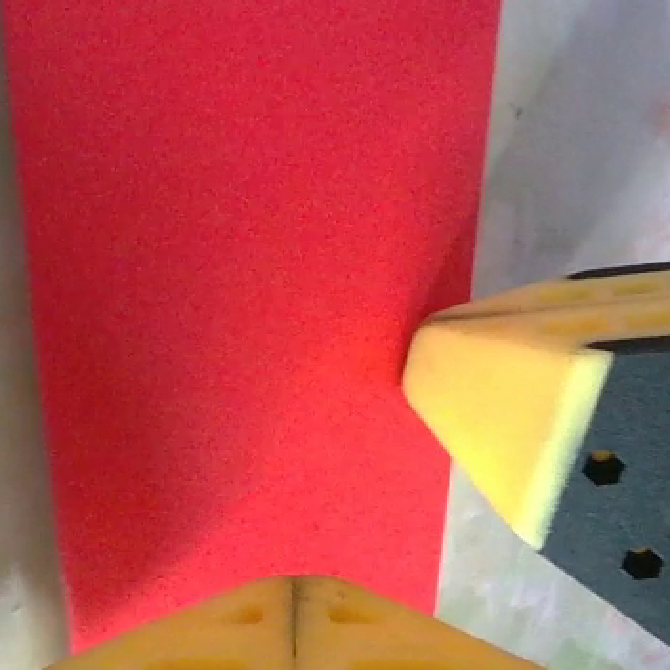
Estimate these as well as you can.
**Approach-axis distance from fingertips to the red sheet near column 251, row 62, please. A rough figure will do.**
4 centimeters

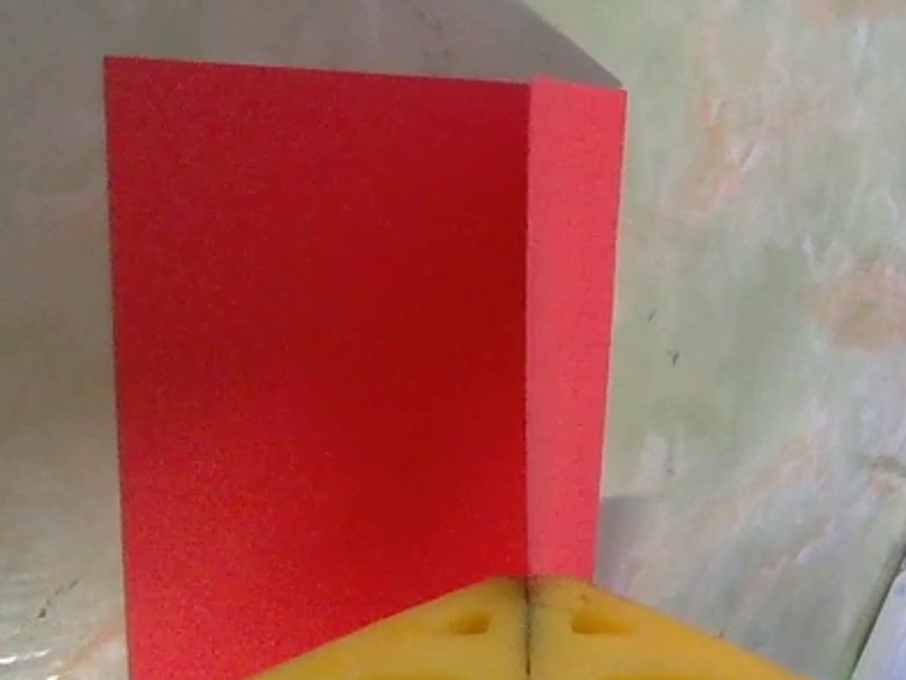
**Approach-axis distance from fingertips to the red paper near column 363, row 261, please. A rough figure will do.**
4 centimeters

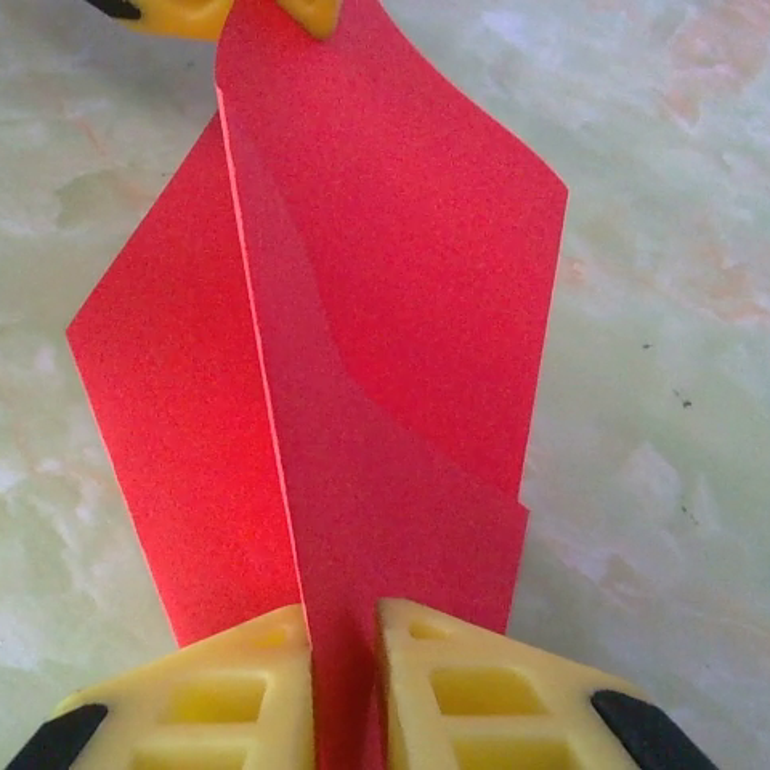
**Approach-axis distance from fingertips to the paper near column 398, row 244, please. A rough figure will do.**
8 centimeters

